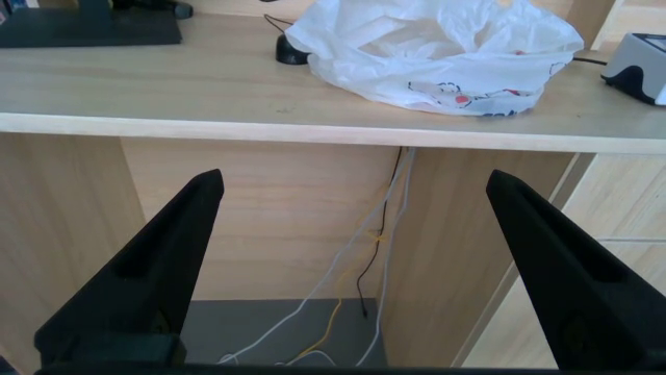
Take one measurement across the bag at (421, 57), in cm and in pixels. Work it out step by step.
Physical size ≈ 30.2 cm
Opposite edges: (308, 57), (571, 57)
Size in the image = 571 − 308 = 263 px
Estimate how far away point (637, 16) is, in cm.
66.4
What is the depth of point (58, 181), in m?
0.593
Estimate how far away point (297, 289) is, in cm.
120.7
